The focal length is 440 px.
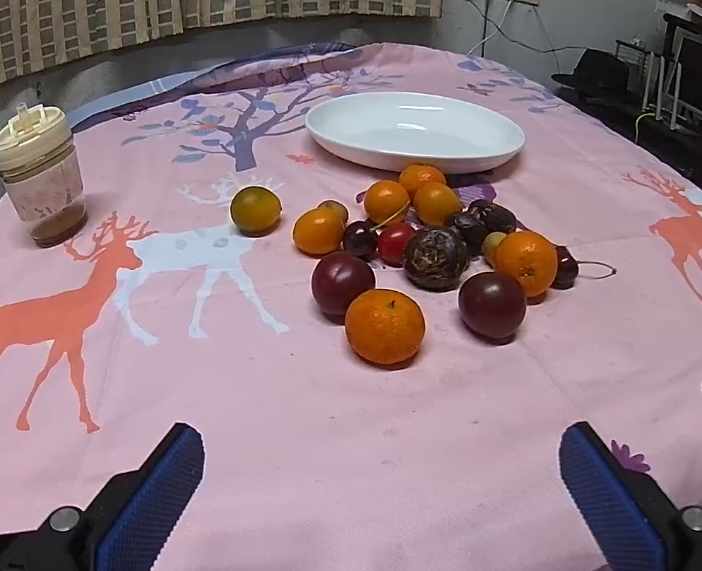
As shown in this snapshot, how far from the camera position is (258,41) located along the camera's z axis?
116.1 cm

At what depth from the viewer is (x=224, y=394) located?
0.225 meters

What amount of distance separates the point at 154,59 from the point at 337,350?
127.7 cm

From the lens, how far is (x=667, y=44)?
1176 millimetres

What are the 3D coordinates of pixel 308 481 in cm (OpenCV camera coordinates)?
(-2.0, 8.7, 18.1)

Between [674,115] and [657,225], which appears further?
[674,115]

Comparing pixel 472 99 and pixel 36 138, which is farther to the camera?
pixel 472 99

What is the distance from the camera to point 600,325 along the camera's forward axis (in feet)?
0.844

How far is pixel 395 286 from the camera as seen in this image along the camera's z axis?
0.970 feet

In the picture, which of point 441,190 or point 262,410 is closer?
point 262,410

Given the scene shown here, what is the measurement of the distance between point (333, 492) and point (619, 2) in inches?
72.98

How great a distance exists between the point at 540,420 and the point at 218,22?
125.6 centimetres

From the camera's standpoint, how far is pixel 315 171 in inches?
17.06

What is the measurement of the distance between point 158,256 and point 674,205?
1.778 feet

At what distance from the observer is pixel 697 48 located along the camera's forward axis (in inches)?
41.64

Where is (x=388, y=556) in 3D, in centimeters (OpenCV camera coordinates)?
(1.4, 10.7, 14.8)

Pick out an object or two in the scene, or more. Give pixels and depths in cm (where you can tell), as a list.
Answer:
- greenish citrus (254,210): 33.7 cm
- lidded jar (42,179): 31.0 cm
- empty white oval plate (417,154)

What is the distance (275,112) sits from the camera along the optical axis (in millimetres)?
605
